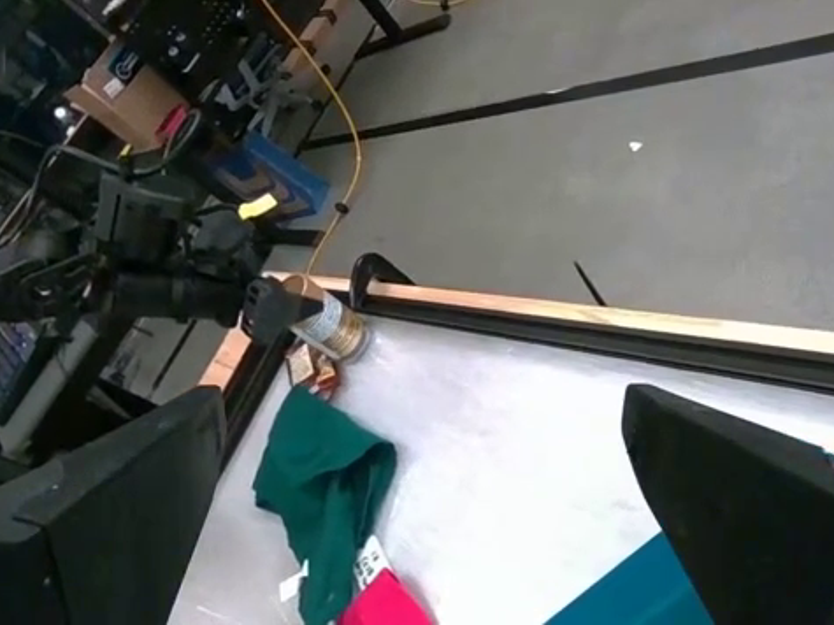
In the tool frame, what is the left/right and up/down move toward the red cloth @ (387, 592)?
0.3 centimetres to the left, then 32.1 centimetres down

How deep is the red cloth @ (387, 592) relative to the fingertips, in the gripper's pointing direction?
25.6 centimetres

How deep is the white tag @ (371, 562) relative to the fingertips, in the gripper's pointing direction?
30.1 centimetres

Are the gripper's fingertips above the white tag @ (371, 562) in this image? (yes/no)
Yes

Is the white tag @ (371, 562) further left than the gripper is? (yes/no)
Yes

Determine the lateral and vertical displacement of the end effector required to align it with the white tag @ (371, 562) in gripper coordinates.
1.6 centimetres to the left, then 33.4 centimetres down

